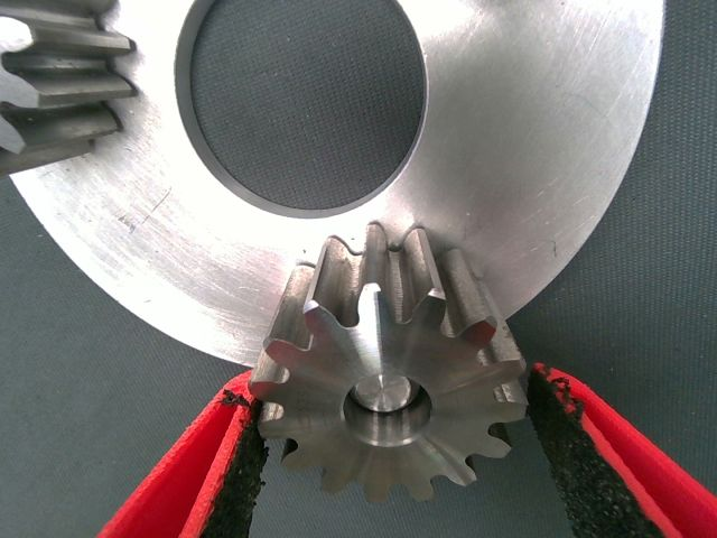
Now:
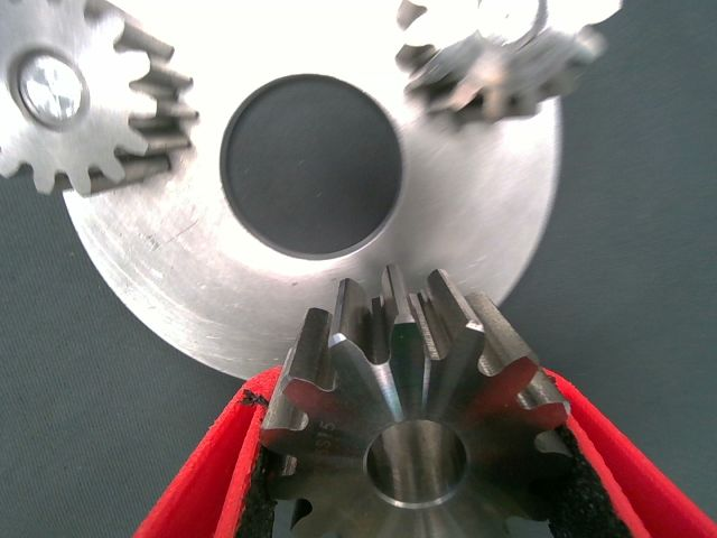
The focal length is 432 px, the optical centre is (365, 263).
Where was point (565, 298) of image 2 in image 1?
[676, 224]
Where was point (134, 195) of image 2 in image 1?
[91, 169]
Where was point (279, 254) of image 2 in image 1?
[278, 217]
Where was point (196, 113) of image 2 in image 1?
[132, 44]
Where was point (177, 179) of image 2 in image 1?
[134, 140]
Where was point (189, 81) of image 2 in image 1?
[114, 1]
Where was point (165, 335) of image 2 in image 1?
[169, 330]
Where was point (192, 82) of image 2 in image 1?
[117, 2]
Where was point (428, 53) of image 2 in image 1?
out of view
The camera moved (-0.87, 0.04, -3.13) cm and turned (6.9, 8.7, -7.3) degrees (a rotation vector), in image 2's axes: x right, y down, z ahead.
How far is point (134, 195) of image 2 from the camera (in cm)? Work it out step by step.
In image 1: (91, 169)
Lens distortion: small
Without the rotation = (91, 169) rotated by (-6.9, -8.7, 7.3) degrees = (10, 173)
Parallax in x = 10 - 134 = -124 px
Pixels from centre = 10 - 365 = -355 px
Depth = (focal length * move right - pixels from centre * move ahead) / parallax = (432 * (-0.87) - (-355) * (-3.13)) / (-124) = (-375.84 - 1111.15) / (-124) = -1486.99 / (-124) = 12.0 cm
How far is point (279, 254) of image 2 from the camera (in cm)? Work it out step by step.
In image 1: (278, 217)
Lens distortion: small
Without the rotation = (278, 217) rotated by (-6.9, -8.7, 7.3) degrees = (212, 253)
Parallax in x = 212 - 279 = -67 px
Pixels from centre = 212 - 365 = -153 px
Depth = (focal length * move right - pixels from centre * move ahead) / parallax = (432 * (-0.87) - (-153) * (-3.13)) / (-67) = (-375.84 - 478.89) / (-67) = -854.73 / (-67) = 12.8 cm
